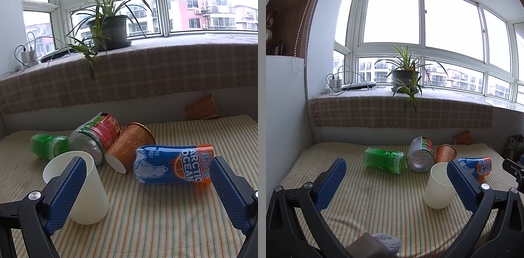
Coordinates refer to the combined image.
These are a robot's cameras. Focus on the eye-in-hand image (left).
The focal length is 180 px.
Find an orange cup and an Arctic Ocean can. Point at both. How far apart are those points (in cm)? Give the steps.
Orange cup: pixel (130, 146), depth ≈ 31.1 cm
Arctic Ocean can: pixel (172, 163), depth ≈ 25.6 cm
Gap across the image ≈ 6.9 cm
Depth gap = 31.1 - 25.6 = 5.5 cm
Distance = √(gap across the image² + depth gap²) = √(6.9² + 5.5²) = 8.8 cm
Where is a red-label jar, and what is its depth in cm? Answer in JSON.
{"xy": [98, 134], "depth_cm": 32.2}
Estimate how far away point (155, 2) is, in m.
1.045
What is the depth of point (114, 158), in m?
0.295
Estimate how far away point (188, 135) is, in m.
0.409
